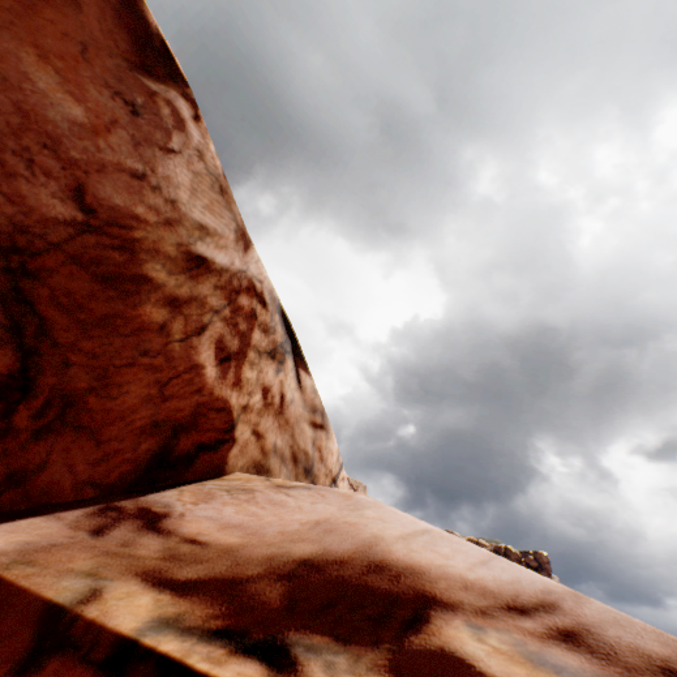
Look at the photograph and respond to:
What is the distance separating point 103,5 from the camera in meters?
7.15

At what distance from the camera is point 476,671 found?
2.46 m

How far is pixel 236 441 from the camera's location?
271 inches

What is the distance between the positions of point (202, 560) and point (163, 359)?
3137mm

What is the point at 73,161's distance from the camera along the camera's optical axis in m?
5.62

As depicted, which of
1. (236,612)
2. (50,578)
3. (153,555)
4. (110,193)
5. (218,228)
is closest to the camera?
(236,612)

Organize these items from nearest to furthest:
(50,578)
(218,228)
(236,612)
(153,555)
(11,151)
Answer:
(236,612) < (50,578) < (153,555) < (11,151) < (218,228)

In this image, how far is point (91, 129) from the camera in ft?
19.7

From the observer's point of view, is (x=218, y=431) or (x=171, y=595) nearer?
(x=171, y=595)

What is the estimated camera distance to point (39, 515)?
4871 mm

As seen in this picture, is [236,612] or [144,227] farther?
[144,227]

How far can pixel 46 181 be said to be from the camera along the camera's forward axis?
17.3 feet

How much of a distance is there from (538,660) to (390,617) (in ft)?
3.17

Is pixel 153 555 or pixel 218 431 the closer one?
pixel 153 555

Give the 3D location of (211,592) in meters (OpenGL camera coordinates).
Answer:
(-1.05, -2.11, -3.40)

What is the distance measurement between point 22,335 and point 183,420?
7.72 ft

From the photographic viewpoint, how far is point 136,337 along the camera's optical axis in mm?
5888

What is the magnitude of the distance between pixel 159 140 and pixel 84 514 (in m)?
5.60

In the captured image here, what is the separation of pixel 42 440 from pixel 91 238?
8.67 ft

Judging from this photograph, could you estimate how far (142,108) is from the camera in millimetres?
6763

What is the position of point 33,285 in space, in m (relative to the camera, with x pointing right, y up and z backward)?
(-3.64, 0.63, -4.97)

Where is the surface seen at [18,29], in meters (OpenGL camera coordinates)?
(-4.54, 4.38, -6.00)

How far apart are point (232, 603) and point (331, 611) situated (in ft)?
2.63
